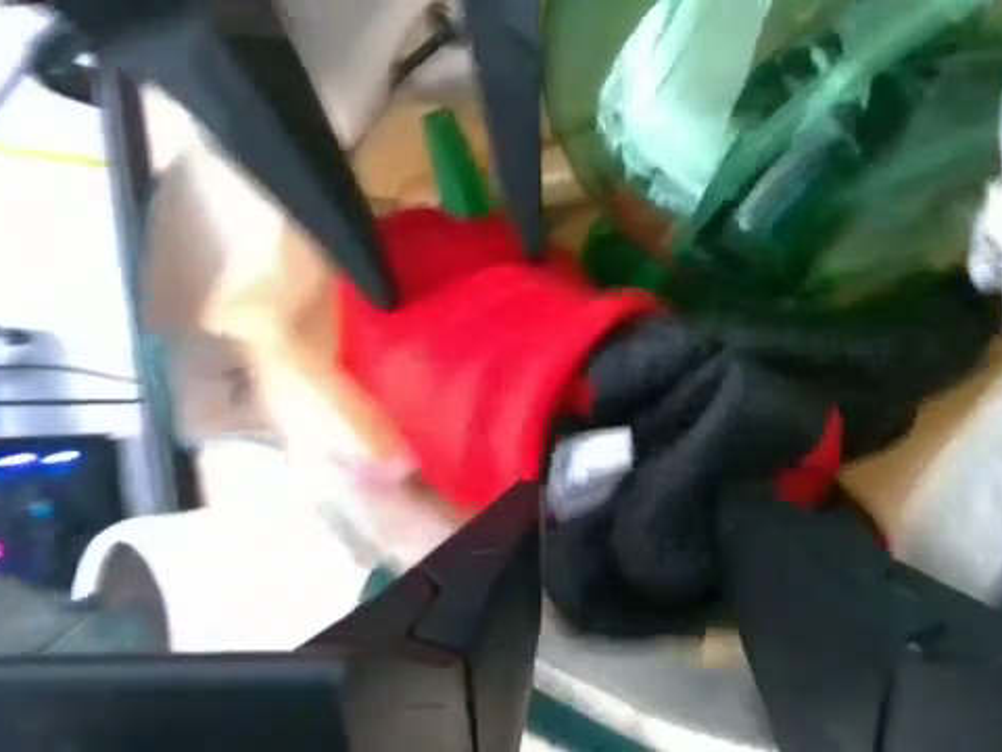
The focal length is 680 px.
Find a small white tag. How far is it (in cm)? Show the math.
Position in the image: (593, 456)
Endpoints: (578, 434), (600, 501)
Apparent size = √((600 − 578)² + (501 − 434)²) = 71 px
Real size ≈ 1.1 cm
Distance = focal length × real size ÷ apparent size = 680 × 1.1 ÷ 71 = 10.5 cm
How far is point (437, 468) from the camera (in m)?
0.118
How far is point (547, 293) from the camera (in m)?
0.110
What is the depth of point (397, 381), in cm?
12.1
